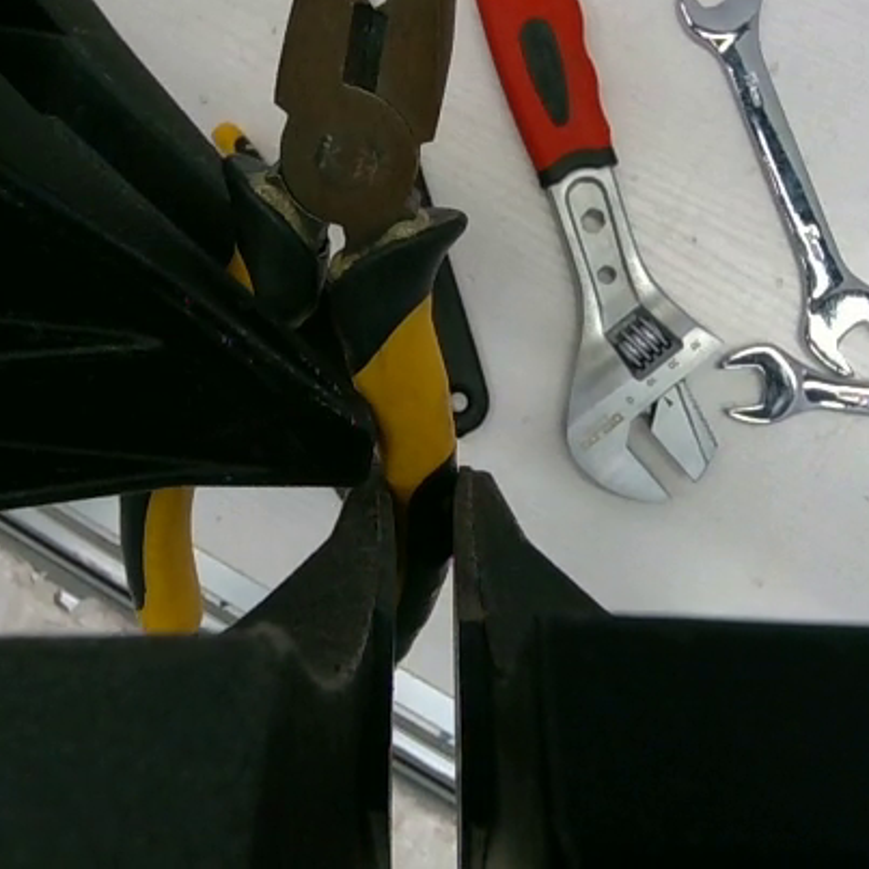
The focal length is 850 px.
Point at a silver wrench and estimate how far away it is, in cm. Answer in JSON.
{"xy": [842, 302], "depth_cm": 30.1}
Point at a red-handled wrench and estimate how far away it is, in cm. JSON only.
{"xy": [641, 346], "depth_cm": 30.3}
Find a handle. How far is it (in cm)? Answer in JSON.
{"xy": [531, 7], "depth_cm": 30.6}
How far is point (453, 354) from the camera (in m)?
0.320
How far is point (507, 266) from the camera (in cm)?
32.1
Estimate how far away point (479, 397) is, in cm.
31.9
